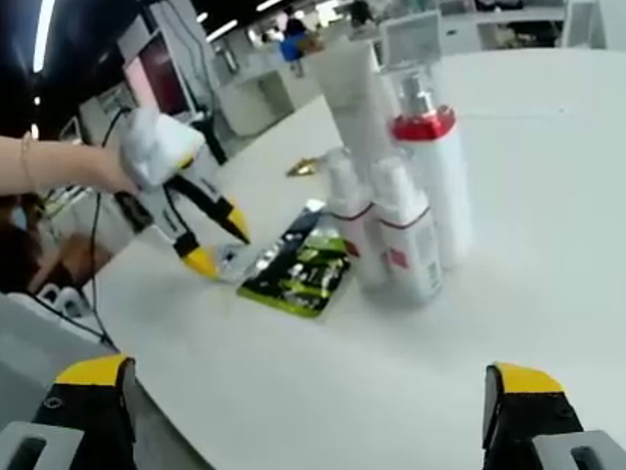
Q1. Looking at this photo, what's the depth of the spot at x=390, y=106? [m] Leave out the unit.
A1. 0.197

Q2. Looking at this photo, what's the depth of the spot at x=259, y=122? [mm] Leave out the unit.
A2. 3697

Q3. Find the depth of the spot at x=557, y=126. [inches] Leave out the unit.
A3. 13.6

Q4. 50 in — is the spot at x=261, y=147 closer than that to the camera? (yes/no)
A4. Yes.

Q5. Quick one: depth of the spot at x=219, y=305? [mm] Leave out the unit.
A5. 327

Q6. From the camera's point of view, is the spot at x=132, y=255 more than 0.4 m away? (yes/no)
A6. Yes.

